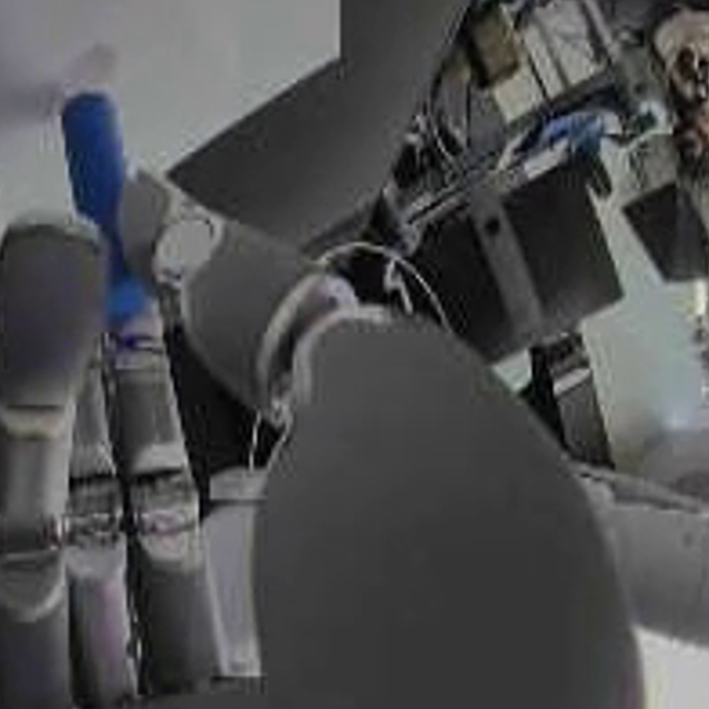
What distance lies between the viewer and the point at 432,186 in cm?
111.6

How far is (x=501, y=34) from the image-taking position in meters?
1.107

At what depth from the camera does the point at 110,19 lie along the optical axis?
0.109 meters

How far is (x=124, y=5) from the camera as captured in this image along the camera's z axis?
0.356 feet

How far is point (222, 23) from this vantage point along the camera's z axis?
0.145 metres

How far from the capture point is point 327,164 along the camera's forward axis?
0.382 m

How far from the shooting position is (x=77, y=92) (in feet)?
0.406

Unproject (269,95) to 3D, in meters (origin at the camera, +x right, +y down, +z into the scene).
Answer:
(-0.036, -0.097, 0.215)

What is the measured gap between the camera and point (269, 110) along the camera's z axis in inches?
9.31

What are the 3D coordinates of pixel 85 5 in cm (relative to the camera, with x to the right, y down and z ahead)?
(-6.3, -7.3, 9.8)

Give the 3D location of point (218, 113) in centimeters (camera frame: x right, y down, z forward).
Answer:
(-5.6, -8.7, 20.1)

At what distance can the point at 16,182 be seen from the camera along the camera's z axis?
0.139m
